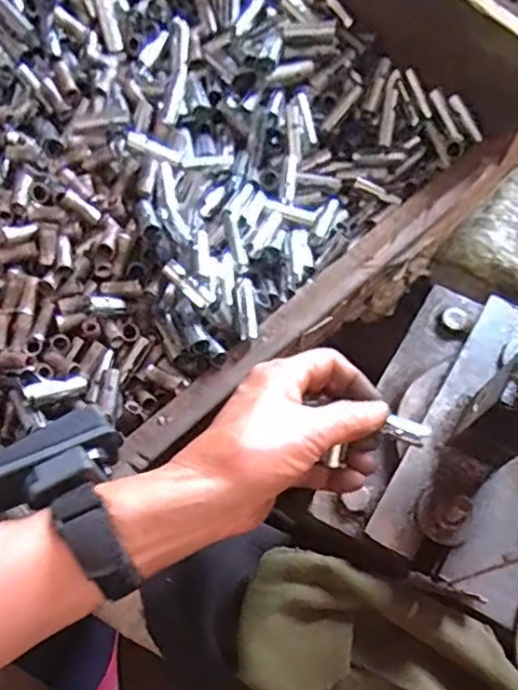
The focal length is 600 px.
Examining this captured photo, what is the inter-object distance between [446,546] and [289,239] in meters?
0.232

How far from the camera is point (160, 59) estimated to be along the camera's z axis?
50.8cm

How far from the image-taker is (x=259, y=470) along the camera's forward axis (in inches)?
11.48

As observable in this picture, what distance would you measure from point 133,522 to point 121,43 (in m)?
0.372

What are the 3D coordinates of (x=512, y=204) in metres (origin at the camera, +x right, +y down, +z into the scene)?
(0.191, -0.096, 0.512)

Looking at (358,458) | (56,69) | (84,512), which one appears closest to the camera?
(84,512)

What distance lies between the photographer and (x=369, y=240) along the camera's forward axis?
443 mm

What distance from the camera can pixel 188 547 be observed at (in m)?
0.292

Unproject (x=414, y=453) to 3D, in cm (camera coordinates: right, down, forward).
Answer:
(10.0, 7.7, 39.9)

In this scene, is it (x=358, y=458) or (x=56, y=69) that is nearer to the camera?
(x=358, y=458)

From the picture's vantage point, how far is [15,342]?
385 millimetres

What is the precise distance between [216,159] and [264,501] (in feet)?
0.852

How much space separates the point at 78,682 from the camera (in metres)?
0.601

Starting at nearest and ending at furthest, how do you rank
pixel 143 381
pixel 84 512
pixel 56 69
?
pixel 84 512, pixel 143 381, pixel 56 69

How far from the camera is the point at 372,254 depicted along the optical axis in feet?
1.403

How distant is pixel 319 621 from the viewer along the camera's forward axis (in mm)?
359

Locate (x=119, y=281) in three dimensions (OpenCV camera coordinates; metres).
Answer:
(-0.092, -0.034, 0.399)

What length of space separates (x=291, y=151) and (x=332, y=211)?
0.052 meters

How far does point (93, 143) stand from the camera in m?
0.440

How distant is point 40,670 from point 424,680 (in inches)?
17.87

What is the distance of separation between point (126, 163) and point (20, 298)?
11.5 cm
